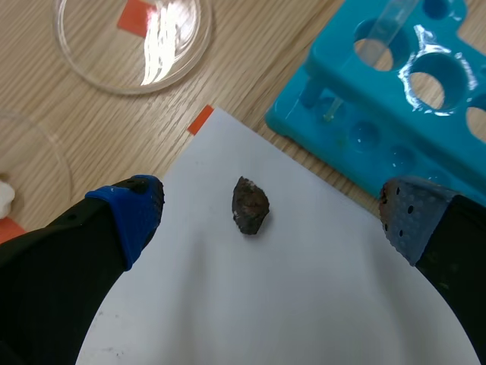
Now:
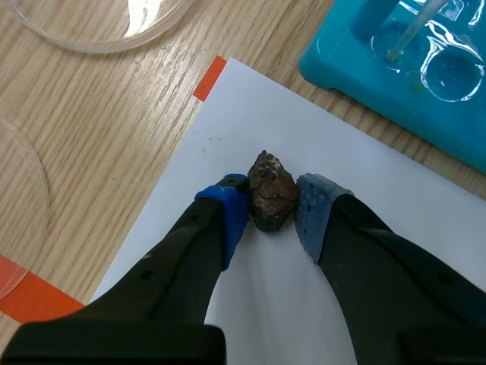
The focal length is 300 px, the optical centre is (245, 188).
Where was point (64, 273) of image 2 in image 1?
hidden
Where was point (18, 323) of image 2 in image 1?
hidden
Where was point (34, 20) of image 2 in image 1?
[79, 66]
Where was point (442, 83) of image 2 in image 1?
[359, 140]
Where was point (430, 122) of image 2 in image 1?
[349, 165]
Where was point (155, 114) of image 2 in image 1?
[157, 141]
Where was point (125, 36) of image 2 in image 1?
[143, 84]
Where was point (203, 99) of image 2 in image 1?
[194, 134]
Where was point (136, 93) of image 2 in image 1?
[146, 125]
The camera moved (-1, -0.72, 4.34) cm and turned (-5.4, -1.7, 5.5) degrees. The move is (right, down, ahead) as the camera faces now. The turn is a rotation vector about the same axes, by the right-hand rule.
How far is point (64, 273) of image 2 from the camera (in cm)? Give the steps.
Same point in image 1: hidden, so can't triangulate
Depth ≈ 11.9 cm
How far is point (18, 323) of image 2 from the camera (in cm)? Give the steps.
Same point in image 1: hidden, so can't triangulate
Depth ≈ 11.9 cm
